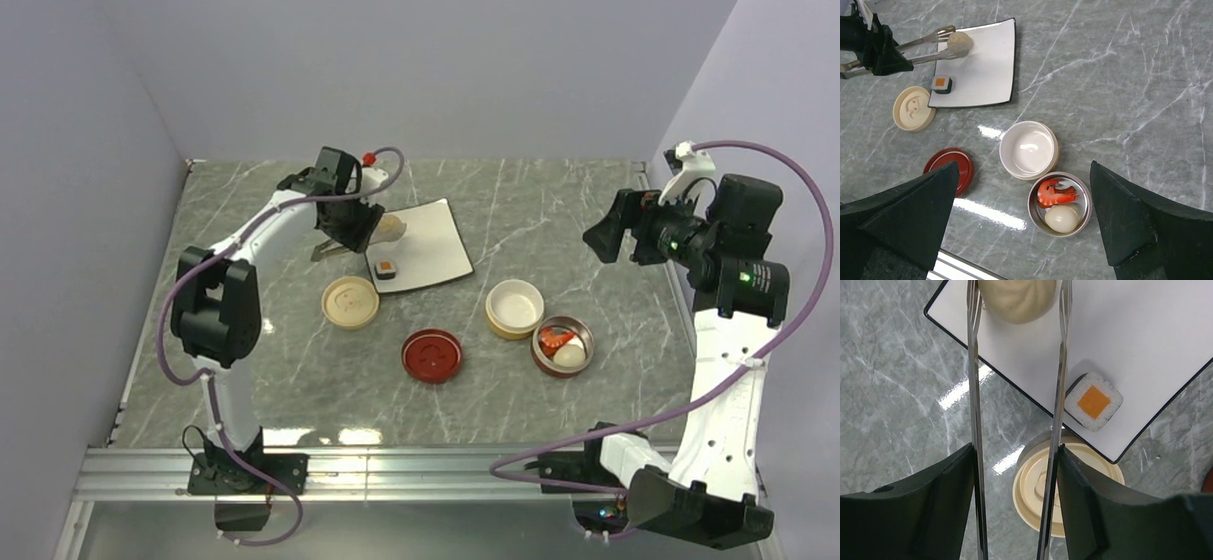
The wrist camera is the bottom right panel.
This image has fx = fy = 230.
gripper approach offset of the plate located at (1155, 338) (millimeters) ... 99
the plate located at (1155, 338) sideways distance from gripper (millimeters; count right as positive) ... 117
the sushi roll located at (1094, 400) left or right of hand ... right
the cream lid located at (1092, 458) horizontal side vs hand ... right
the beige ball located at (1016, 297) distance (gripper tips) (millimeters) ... 106
